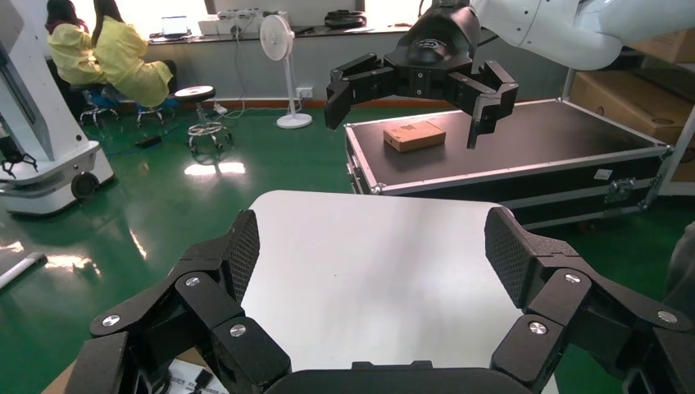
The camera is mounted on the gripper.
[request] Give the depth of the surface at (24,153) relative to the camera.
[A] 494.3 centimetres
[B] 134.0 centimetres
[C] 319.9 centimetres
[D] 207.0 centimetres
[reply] D
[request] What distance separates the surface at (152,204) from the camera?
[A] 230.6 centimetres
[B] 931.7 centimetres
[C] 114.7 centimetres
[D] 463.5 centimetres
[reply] A
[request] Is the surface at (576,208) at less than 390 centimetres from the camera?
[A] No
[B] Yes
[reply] B
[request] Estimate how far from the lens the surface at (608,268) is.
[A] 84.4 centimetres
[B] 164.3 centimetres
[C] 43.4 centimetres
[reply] B
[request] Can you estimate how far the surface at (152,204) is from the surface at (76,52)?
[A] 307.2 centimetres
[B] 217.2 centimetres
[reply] B
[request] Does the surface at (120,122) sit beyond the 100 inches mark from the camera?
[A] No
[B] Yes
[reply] B
